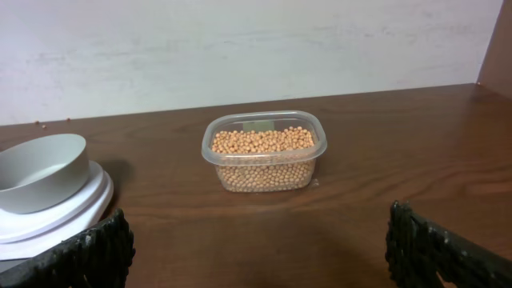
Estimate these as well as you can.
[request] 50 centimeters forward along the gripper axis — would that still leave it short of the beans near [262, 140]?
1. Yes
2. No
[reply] 2
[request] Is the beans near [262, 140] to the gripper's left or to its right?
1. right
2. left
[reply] 1
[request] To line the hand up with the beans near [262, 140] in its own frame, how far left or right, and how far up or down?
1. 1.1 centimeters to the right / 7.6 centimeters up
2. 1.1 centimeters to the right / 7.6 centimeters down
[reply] 2
